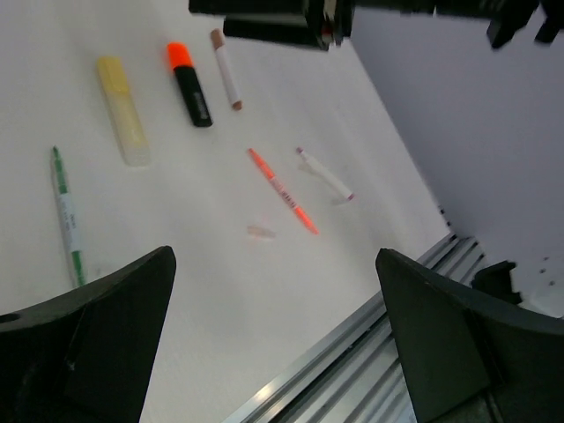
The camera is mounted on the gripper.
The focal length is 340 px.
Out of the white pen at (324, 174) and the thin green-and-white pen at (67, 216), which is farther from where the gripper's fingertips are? white pen
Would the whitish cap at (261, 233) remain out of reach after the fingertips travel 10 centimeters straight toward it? yes
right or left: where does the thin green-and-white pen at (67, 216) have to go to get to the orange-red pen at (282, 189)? right
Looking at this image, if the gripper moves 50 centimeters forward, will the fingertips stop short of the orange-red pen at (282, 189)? no
